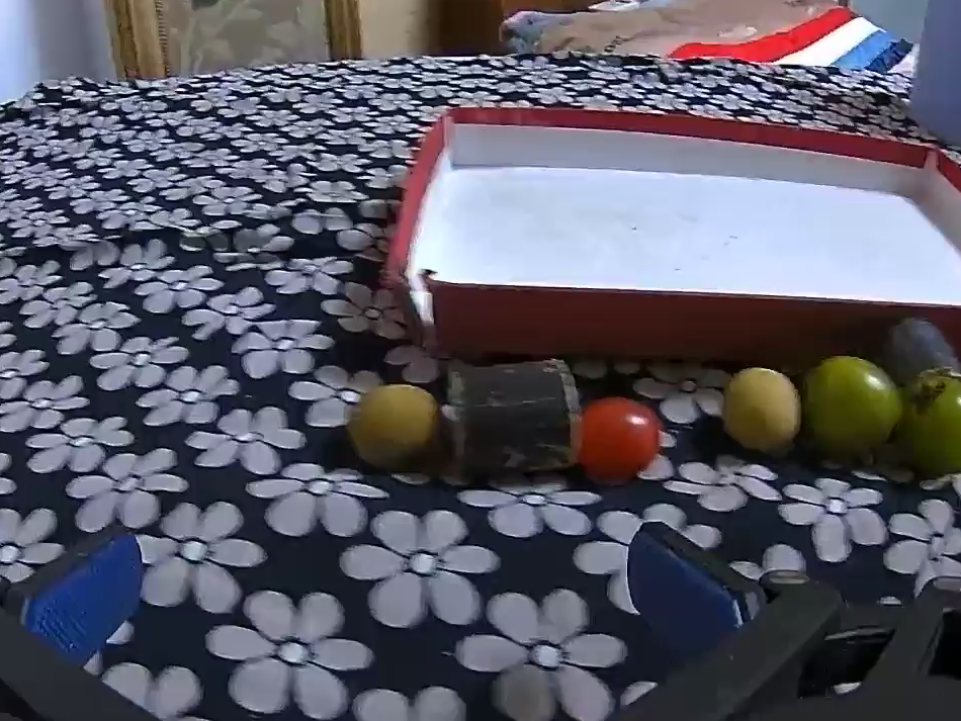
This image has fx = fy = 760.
Can you estimate how wide the yellow-green fruit at (396, 419) actually is?
Answer: 26 mm
Checking: how far is the yellow-green fruit at (396, 419) from my camera right now?
Answer: 226 mm
Depth estimate for the red tomato at (615, 428), please.
Answer: 222 mm
